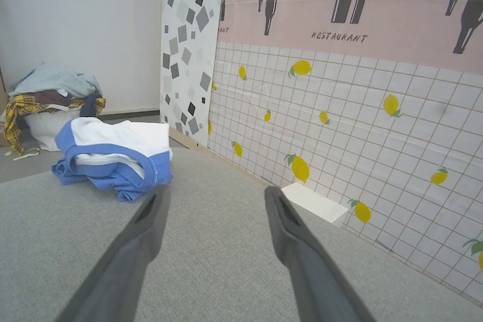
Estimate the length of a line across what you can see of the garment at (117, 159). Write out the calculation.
Actual size ≈ 16.5 cm
Edges: (64, 155), (169, 164)
Size in pixels = √((169 − 64)² + (164 − 155)²) = 105 px
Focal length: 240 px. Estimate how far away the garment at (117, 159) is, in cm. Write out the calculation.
Depth = focal length × actual size ÷ size in pixels = 240 × 16.5 ÷ 105 = 37.7 cm
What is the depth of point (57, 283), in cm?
25.3
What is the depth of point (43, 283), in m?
0.252
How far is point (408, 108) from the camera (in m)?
0.642
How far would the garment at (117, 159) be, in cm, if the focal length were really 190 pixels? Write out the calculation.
Depth = focal length × actual size ÷ size in pixels = 190 × 16.5 ÷ 105 = 29.9 cm
